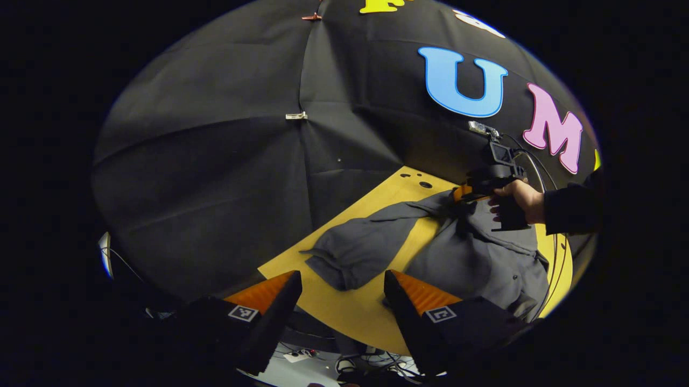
Query: From where this photo was taken, how far away is point (262,98), in millimeters? Answer in JSON.
Result: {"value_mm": 455}
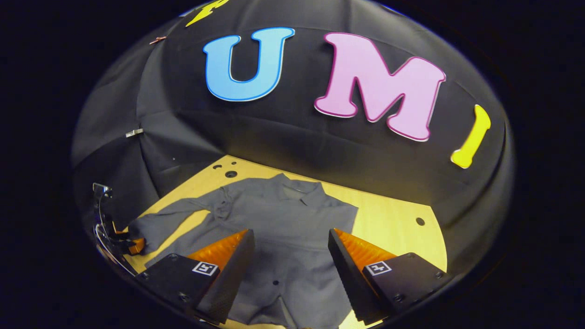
Query: From where this photo was taken, how far away is the yellow wooden table near (389,215), in millimeters? Answer in JSON.
Result: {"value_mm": 471}
